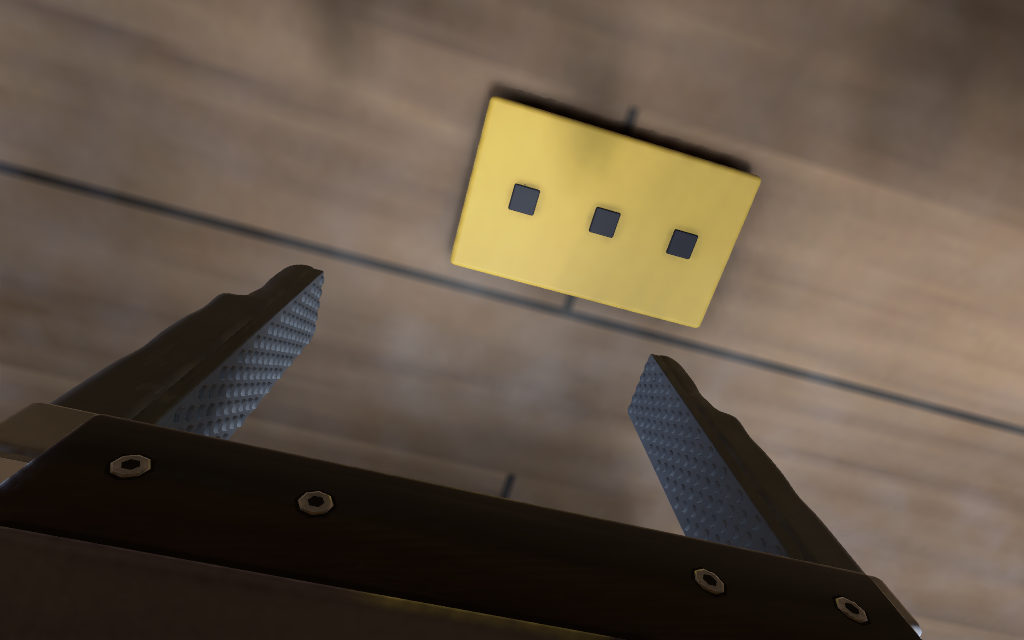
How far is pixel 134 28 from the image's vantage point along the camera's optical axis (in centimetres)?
26.9

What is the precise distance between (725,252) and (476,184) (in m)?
0.142

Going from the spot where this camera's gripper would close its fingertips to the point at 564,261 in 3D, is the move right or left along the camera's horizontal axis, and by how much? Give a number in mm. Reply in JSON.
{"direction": "right", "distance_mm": 38}

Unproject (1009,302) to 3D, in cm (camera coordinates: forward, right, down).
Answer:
(33.6, 30.5, -1.1)

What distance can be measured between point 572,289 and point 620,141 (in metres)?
0.082

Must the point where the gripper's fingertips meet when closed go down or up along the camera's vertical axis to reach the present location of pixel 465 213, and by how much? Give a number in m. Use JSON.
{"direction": "up", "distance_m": 0.065}

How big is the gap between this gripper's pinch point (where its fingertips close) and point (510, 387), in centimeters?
16.3

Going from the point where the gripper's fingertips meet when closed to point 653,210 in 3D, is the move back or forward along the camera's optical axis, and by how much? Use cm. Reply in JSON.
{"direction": "forward", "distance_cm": 10.8}

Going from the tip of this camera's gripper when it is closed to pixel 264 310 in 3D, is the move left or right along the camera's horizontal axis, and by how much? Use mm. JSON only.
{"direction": "left", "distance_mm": 52}

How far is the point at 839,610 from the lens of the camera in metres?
0.073

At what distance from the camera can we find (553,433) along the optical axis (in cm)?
35.7

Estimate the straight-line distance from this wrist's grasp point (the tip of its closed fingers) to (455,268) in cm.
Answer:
13.9

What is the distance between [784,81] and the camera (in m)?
0.288

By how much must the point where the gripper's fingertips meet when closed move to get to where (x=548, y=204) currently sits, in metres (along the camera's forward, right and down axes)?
(0.105, 0.029, -0.070)

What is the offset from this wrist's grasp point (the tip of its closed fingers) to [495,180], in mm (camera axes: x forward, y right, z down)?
(100, 1, -81)

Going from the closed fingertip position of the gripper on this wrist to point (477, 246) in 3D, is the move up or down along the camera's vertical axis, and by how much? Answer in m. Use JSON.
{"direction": "up", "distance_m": 0.048}

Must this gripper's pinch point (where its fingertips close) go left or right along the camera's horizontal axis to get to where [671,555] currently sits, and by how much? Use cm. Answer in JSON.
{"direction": "right", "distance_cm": 3.1}

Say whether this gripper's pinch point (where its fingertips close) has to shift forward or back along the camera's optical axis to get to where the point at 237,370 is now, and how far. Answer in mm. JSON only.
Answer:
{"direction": "back", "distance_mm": 68}

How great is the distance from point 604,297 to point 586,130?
9.0 centimetres

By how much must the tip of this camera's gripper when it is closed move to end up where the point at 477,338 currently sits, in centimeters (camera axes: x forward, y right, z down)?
(14.7, -1.2, 0.3)
